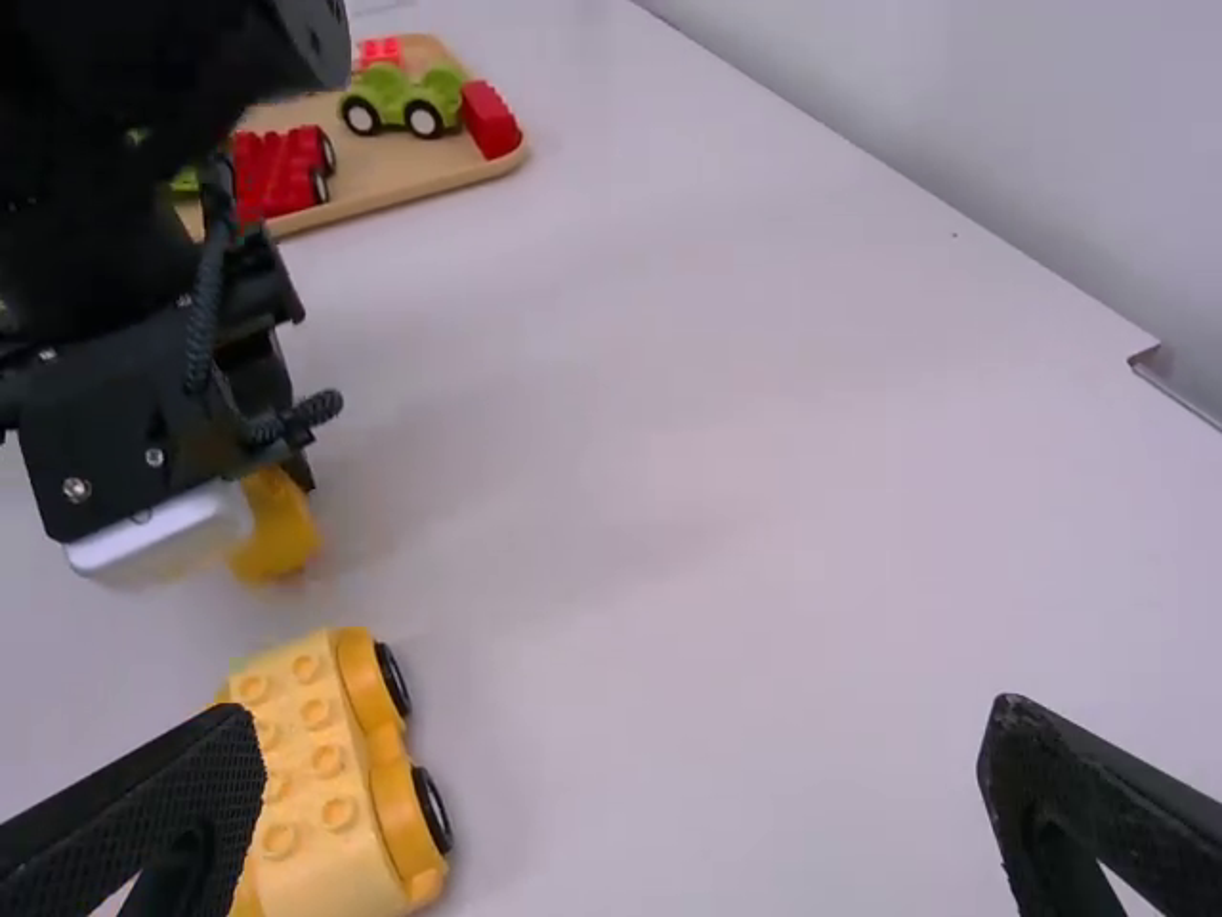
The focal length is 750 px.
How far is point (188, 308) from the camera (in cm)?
22.2
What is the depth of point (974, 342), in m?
0.376
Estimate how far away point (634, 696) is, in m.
0.263
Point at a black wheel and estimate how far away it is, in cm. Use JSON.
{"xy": [430, 801], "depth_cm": 22.1}
